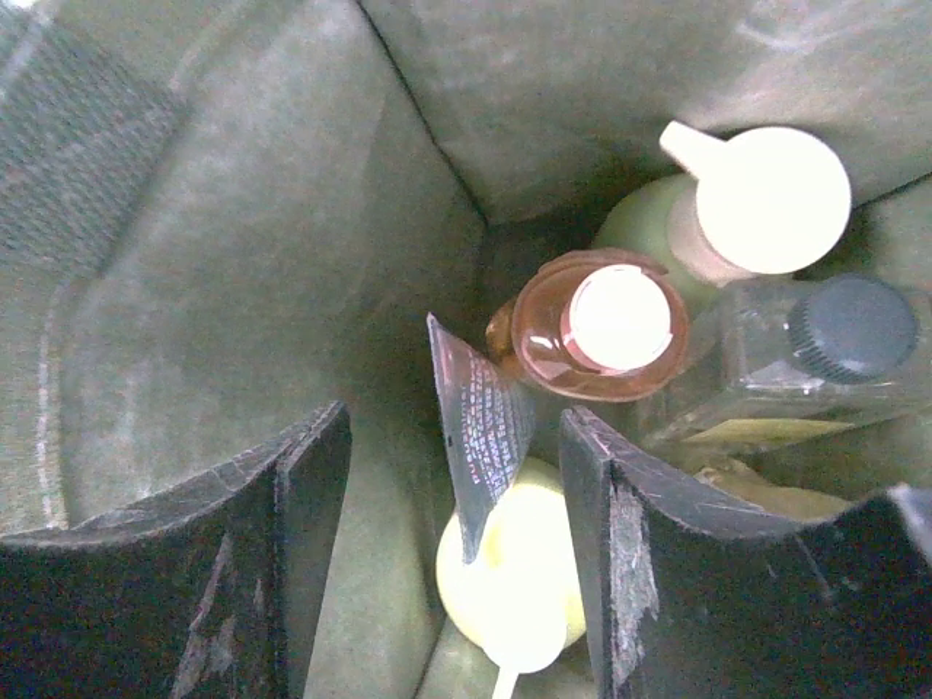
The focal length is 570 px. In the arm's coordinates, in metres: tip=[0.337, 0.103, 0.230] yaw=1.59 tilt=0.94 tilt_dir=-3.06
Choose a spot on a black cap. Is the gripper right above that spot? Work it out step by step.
Black cap: at (855, 326)
Spot straight below the gripper: (479, 402)
Error right in the picture ≈ 0.124 m
Error up in the picture ≈ 0.026 m
Picture right, in the arm's axes = (cos(yaw), sin(yaw)) = (cos(1.59), sin(1.59)) = (-0.019, 1.000)
Picture up, in the arm's axes = (-sin(yaw), cos(yaw)) = (-1.000, -0.019)
Move = error right · picture right + error up · picture up = 0.124 · (-0.019, 1.000) + 0.026 · (-1.000, -0.019) = (-0.028, 0.124) m
New position = tip + move = (0.337, 0.103) + (-0.028, 0.124) = (0.309, 0.227) m
Length of the move = √((-0.028)² + 0.124²) = 0.127 m
Lined up (within 0.02 m)? 0.127 ≥ 0.02, so no
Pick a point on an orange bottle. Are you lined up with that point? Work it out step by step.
Orange bottle: at (597, 328)
Spot straight below the gripper: (479, 402)
Error right in the picture ≈ 0.036 m
Error up in the picture ≈ 0.023 m
Picture right, in the arm's axes = (cos(yaw), sin(yaw)) = (cos(1.59), sin(1.59)) = (-0.019, 1.000)
Picture up, in the arm's axes = (-sin(yaw), cos(yaw)) = (-1.000, -0.019)
Move = error right · picture right + error up · picture up = 0.036 · (-0.019, 1.000) + 0.023 · (-1.000, -0.019) = (-0.024, 0.036) m
New position = tip + move = (0.337, 0.103) + (-0.024, 0.036) = (0.313, 0.139) m
Length of the move = √((-0.024)² + 0.036²) = 0.043 m
Lined up (within 0.02 m)? 0.043 ≥ 0.02, so no
